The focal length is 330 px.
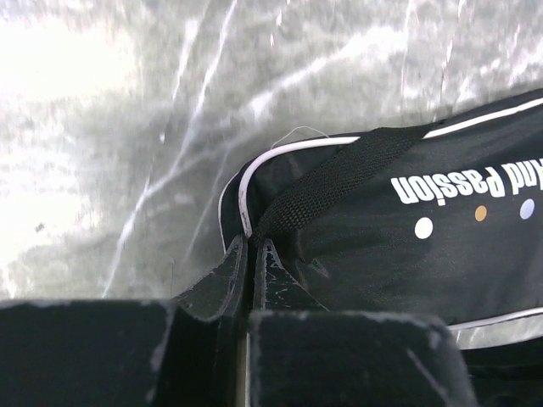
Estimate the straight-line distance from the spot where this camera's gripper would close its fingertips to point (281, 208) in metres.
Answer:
0.022

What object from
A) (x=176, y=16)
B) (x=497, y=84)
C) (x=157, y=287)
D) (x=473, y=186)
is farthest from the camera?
(x=497, y=84)

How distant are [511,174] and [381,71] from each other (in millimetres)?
102

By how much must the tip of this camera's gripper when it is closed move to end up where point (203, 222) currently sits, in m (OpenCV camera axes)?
(-0.027, -0.009, 0.012)

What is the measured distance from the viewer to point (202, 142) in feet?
0.497

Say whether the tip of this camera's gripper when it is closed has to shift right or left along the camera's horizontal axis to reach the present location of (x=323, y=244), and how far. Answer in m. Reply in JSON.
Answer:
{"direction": "right", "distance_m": 0.033}

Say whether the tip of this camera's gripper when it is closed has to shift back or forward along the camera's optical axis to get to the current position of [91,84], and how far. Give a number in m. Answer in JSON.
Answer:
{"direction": "back", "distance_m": 0.020}

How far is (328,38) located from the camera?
161 mm

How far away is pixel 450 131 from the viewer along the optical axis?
0.627ft

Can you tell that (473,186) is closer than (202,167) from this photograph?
No

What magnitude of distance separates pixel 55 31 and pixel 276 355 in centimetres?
14.4

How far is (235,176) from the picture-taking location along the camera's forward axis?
0.159 metres

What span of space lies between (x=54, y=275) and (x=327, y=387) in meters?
0.150

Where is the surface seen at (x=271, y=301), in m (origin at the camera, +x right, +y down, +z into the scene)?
(0.000, 0.023, 0.080)

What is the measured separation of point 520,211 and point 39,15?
26.2cm

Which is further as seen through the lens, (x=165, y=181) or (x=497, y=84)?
(x=497, y=84)

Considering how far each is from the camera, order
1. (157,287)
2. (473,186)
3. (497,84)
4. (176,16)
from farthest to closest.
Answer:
1. (497,84)
2. (473,186)
3. (157,287)
4. (176,16)

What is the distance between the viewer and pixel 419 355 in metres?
0.031

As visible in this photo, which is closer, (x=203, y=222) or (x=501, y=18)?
(x=203, y=222)

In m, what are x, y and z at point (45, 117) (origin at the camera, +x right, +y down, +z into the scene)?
(-0.087, -0.034, 0.126)

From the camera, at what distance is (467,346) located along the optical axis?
27.3 centimetres

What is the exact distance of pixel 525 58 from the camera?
216mm

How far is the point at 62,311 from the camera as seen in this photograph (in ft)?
0.111

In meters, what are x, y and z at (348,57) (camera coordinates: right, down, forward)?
(0.040, -0.076, 0.168)

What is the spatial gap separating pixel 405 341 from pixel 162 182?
5.30 inches

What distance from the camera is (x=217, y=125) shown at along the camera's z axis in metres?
0.152

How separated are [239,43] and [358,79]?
0.216 feet
